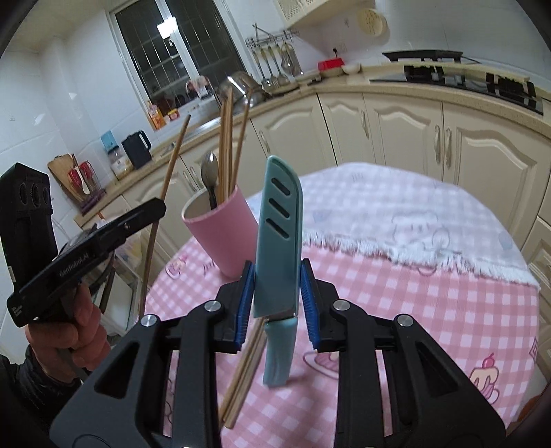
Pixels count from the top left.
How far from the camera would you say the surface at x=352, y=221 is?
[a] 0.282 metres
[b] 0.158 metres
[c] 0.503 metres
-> a
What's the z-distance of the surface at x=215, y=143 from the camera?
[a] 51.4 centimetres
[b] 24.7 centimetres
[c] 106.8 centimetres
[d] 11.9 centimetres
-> c
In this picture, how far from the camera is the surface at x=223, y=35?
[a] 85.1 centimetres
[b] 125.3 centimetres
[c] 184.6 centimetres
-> b
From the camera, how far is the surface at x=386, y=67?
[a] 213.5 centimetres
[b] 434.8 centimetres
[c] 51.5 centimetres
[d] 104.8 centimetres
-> d
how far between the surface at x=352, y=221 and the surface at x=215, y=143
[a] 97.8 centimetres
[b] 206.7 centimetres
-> a
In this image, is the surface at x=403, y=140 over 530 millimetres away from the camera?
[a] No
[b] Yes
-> b
